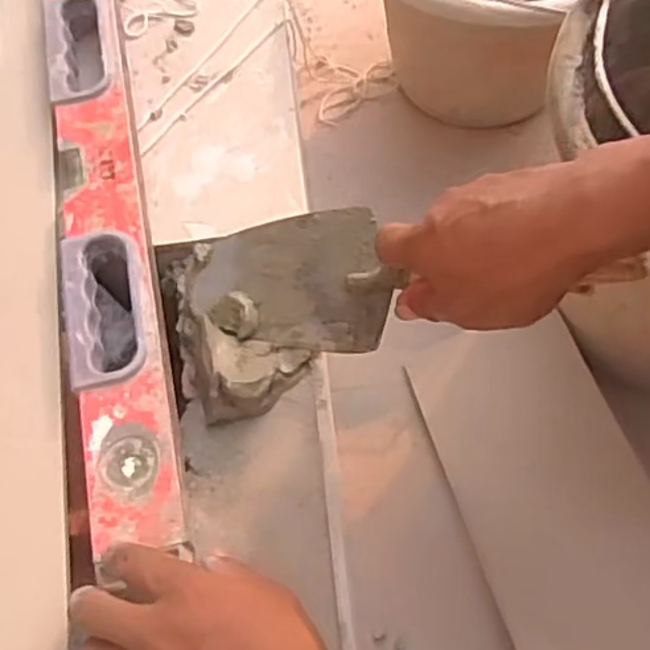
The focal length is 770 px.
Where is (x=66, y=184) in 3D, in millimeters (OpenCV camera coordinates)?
(-181, -97, 553)

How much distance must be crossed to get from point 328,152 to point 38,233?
27.5cm

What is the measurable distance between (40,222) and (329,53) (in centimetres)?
35.5

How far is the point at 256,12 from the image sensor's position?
2.159ft

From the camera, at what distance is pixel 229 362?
480 mm

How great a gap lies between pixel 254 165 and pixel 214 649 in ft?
1.168

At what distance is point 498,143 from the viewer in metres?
0.702

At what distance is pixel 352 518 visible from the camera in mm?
529

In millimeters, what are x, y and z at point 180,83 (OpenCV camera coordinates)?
(-114, -188, 626)

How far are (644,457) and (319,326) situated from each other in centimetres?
24.6

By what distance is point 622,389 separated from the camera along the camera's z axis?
1.818 feet

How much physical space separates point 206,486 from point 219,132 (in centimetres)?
27.2

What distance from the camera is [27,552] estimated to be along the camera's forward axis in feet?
1.439

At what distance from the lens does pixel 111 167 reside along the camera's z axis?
0.549 meters

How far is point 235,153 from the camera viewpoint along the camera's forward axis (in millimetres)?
582

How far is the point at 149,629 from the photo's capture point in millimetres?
344

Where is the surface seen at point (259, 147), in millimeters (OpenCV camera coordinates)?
(-48, -130, 585)

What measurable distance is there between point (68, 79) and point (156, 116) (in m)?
0.067
